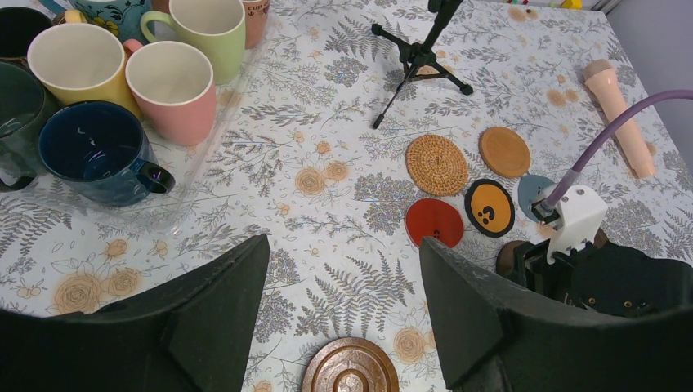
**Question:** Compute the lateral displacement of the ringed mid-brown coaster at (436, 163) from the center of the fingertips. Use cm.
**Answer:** 13.3 right

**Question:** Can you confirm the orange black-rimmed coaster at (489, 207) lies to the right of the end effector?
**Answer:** Yes.

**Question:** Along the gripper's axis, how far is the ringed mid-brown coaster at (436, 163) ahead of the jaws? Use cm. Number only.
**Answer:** 29.3

